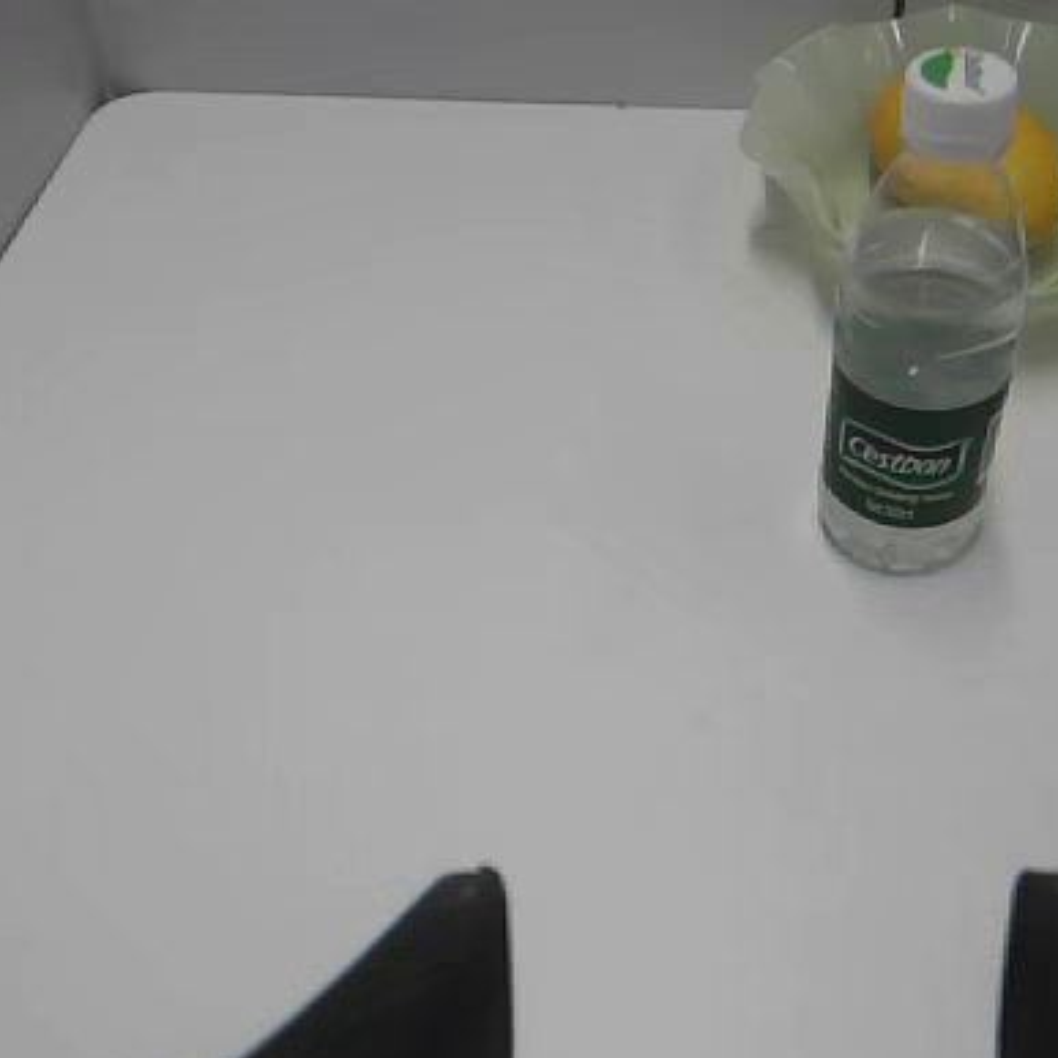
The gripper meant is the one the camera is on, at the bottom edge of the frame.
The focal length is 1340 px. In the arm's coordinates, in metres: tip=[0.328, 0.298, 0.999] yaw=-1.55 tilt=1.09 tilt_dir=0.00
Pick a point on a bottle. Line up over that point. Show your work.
Bottle: at (919, 359)
Where the gripper would land: below the picture
Gap right in the picture ≈ 0.062 m
Gap up in the picture ≈ 0.276 m
Picture right, in the arm's axes = (cos(yaw), sin(yaw)) = (cos(-1.55), sin(-1.55)) = (0.021, -1.000)
Picture up, in the arm's axes = (-sin(yaw), cos(yaw)) = (1.000, 0.021)
Move = gap right × picture right + gap up × picture up = 0.062 × (0.021, -1.000) + 0.276 × (1.000, 0.021) = (0.277, -0.056) m
Goal = tip + move = (0.328, 0.298) + (0.277, -0.056) = (0.605, 0.242) m
Length of the move = √(0.277² + (-0.056)²) = 0.283 m
Already lined up (within 0.02 m)? 0.283 ≥ 0.02, so no
